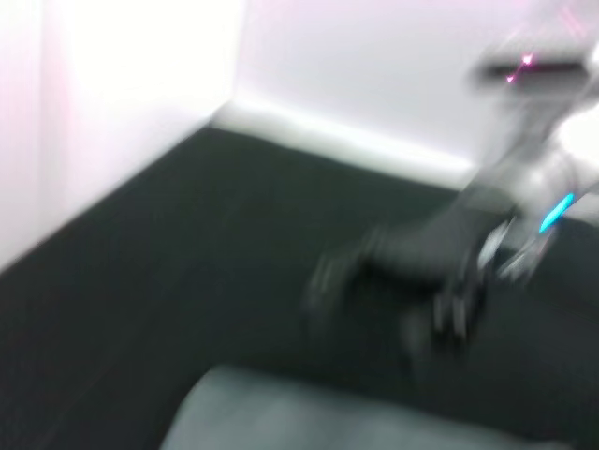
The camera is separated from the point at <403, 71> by 35.3 inches.
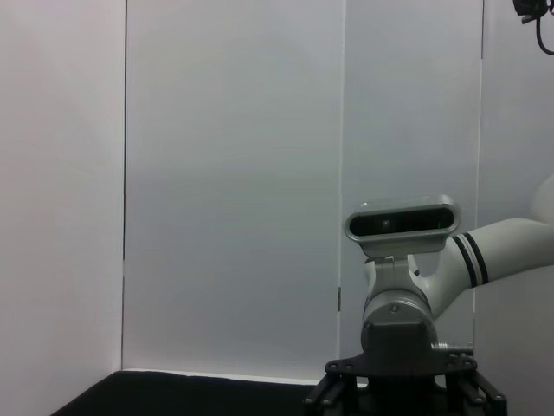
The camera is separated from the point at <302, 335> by 35.1 inches.
